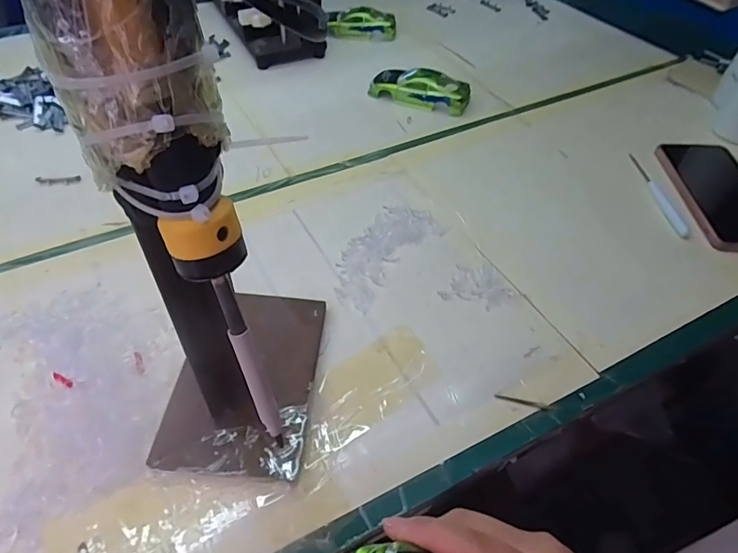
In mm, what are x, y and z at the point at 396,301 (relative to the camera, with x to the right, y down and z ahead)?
(23, 22, 419)

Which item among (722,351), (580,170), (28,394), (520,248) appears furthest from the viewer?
(722,351)

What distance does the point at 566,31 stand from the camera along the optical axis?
80.4 cm

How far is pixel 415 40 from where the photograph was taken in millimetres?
757

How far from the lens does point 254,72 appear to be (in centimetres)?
67.0

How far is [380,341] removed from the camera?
0.392m

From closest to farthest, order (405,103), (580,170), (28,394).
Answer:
1. (28,394)
2. (580,170)
3. (405,103)

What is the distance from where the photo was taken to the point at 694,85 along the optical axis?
680 millimetres

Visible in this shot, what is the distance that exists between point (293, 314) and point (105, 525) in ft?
0.625

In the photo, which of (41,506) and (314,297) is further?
(314,297)

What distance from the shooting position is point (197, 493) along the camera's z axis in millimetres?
306

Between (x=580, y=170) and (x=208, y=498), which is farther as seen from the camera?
(x=580, y=170)

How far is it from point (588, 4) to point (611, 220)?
23.00 inches

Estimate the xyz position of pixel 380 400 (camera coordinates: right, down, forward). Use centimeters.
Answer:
(0.8, 9.3, 36.0)

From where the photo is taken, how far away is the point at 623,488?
33.93 inches

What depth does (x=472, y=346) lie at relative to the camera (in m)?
0.393

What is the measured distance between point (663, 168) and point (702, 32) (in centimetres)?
35.0

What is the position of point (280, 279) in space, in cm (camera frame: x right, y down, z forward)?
(-8.1, 0.2, 43.1)

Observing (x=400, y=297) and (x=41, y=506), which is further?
(x=400, y=297)

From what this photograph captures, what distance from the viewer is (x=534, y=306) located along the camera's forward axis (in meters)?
0.424

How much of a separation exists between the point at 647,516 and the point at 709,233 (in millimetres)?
623

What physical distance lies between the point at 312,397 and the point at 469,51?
62.1cm

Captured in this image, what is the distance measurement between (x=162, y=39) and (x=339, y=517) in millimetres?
280
